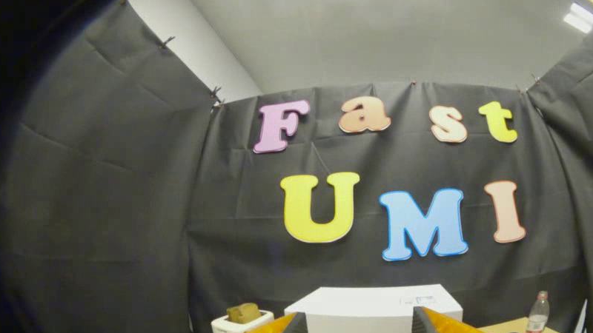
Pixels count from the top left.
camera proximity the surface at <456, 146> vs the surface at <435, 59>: the surface at <456, 146>
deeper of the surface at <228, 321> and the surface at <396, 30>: the surface at <396, 30>
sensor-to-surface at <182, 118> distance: 4 feet
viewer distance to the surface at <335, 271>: 3 feet
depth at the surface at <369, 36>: 7 feet
